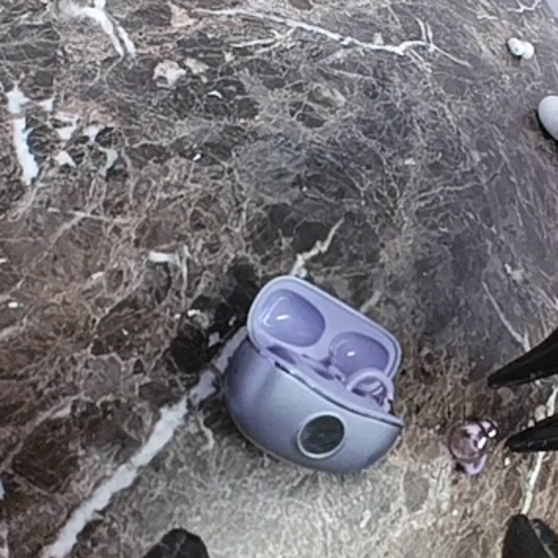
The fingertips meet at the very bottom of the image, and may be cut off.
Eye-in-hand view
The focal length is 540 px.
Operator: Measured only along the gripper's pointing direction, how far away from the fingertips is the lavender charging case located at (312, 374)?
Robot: Roughly 7.2 cm ahead of the tips.
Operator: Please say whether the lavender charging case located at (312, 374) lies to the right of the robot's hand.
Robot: No.
